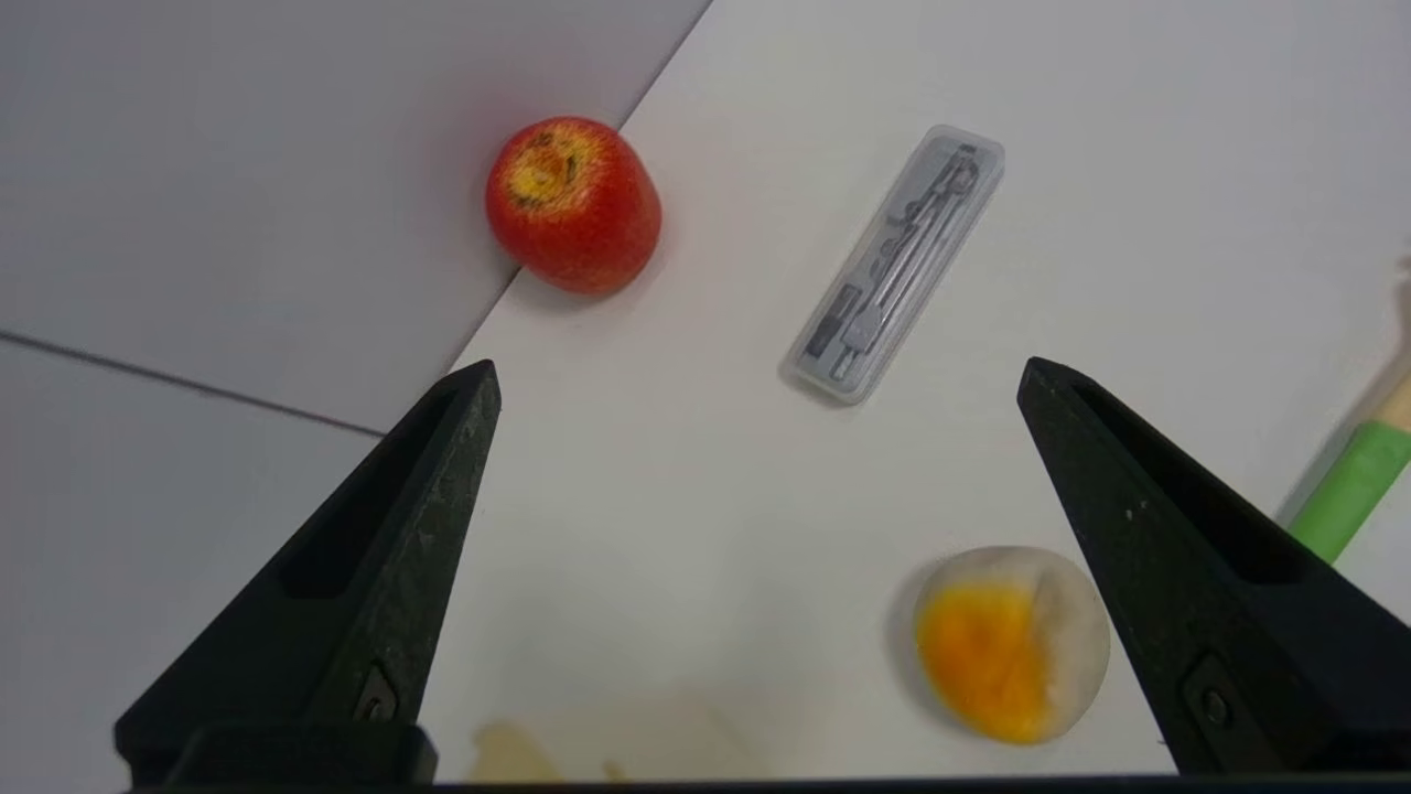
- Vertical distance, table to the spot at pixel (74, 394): 0.16 metres
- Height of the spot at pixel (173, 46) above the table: 0.19 metres
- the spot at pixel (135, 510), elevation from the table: 0.11 metres
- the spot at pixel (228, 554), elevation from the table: 0.05 metres
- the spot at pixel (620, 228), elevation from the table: 0.05 metres
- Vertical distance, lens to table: 0.30 metres
